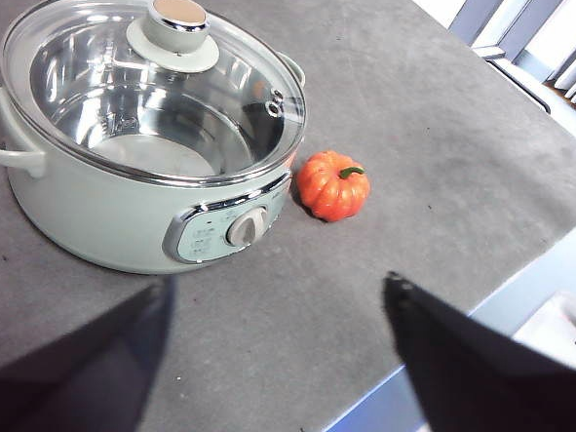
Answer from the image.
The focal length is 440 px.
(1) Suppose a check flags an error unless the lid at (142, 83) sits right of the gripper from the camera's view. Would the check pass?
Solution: no
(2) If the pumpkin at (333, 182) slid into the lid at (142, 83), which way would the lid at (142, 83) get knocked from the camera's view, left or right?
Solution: left
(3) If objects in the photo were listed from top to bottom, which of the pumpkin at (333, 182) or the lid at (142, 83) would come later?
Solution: the pumpkin
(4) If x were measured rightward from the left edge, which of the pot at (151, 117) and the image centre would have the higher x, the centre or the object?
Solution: the centre
